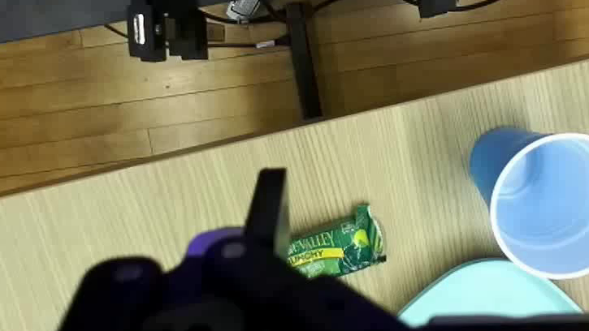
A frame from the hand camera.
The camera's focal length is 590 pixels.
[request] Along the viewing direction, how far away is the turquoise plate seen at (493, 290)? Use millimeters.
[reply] 493 mm
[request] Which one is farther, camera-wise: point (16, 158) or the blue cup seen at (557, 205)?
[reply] Point (16, 158)
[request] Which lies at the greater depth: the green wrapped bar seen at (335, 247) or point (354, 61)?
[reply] Point (354, 61)
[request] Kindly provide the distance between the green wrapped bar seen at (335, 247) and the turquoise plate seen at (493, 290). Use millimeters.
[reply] 143 mm
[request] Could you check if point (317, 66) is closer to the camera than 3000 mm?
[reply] Yes
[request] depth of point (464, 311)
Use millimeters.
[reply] 500 mm
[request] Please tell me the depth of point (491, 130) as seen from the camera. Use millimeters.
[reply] 460 mm
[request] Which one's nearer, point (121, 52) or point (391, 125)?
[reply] Point (391, 125)
